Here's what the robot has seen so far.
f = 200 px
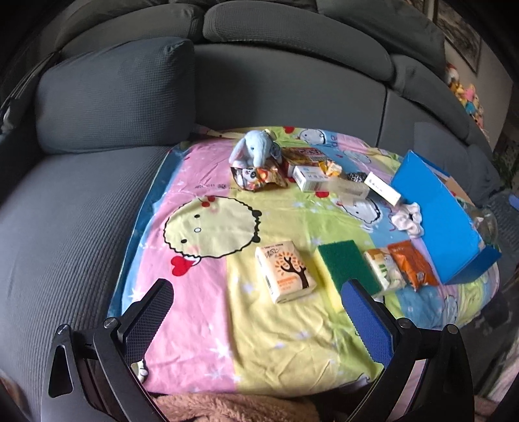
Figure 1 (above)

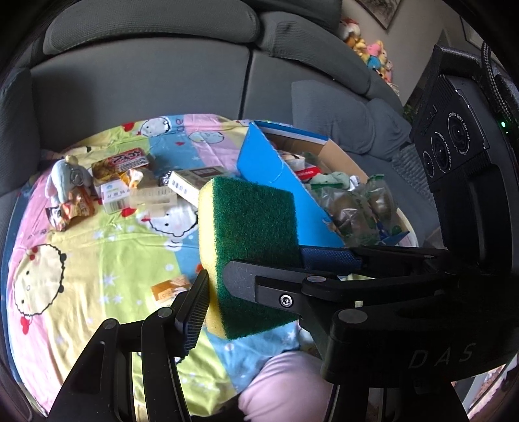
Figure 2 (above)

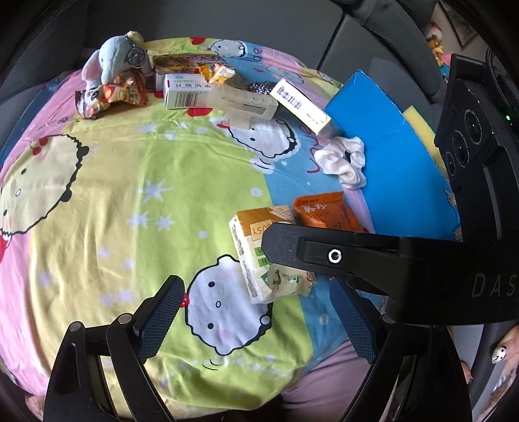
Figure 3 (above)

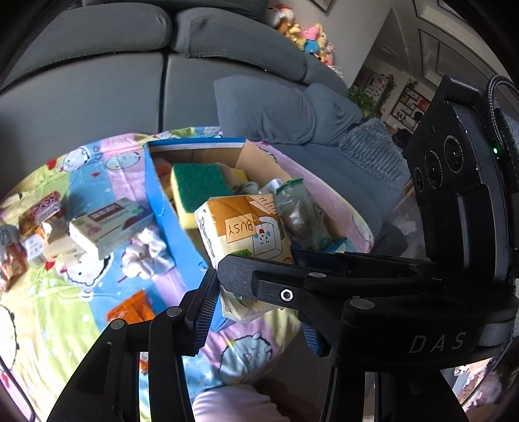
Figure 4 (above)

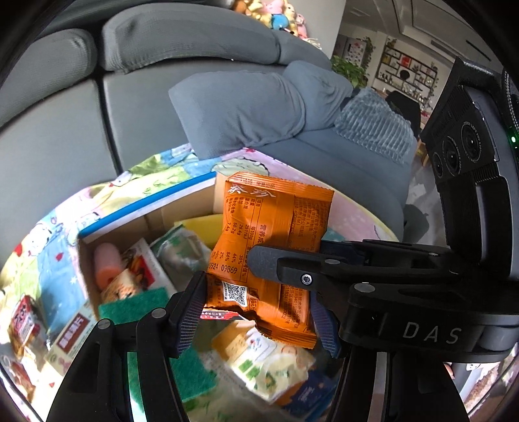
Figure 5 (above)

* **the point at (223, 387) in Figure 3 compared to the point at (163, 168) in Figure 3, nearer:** The point at (223, 387) in Figure 3.
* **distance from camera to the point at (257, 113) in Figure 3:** 9 inches.
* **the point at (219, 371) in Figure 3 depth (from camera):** 5 inches.
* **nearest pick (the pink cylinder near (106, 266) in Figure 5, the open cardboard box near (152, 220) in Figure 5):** The pink cylinder.
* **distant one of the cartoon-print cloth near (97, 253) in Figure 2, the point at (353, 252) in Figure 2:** The cartoon-print cloth near (97, 253) in Figure 2.
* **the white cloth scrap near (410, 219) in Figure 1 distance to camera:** 13 inches.
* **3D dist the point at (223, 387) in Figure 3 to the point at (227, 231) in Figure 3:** 5 inches.
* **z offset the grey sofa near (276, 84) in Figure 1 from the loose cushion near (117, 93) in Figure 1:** 8 inches.
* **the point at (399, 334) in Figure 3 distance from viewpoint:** 2 inches.
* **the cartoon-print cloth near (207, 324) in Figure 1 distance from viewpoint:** 8 inches.
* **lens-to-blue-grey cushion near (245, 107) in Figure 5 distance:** 22 inches.
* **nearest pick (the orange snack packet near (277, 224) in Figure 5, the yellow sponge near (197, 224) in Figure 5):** The orange snack packet.
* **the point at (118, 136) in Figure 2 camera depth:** 18 inches.
